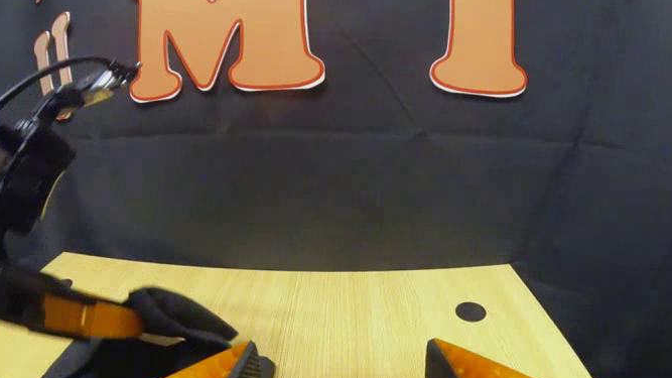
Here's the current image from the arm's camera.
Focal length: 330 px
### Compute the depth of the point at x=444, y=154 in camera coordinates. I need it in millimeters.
approximately 482 mm

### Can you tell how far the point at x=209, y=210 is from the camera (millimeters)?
approximately 541 mm

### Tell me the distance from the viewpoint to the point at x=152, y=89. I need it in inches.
approximately 17.5 in

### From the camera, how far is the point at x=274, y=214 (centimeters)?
approximately 54.0 cm

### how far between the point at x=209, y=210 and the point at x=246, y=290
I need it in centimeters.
approximately 19.4 cm

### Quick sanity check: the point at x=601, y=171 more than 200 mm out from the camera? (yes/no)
yes

